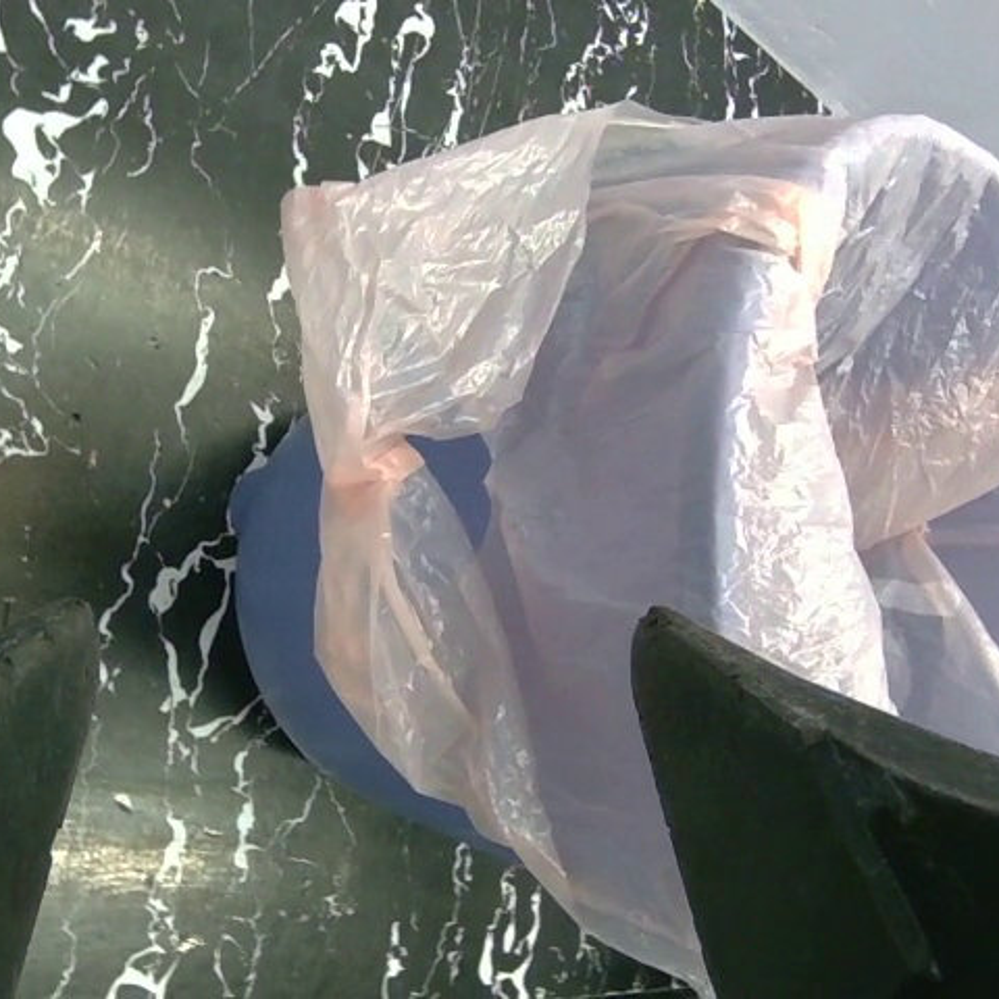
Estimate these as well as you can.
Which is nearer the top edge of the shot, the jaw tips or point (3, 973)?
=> the jaw tips
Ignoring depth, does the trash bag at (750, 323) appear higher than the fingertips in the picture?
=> yes
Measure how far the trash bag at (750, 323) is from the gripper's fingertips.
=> approximately 0.098m
